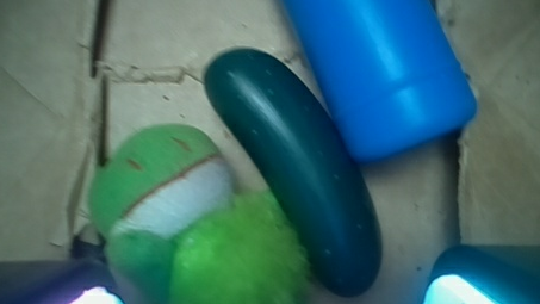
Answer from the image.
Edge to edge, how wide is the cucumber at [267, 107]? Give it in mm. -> 21
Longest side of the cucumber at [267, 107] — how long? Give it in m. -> 0.068
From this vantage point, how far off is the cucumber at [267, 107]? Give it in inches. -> 3.7
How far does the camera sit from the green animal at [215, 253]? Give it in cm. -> 8.5
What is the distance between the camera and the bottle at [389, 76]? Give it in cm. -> 8.5
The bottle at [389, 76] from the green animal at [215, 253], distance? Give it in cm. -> 5.4
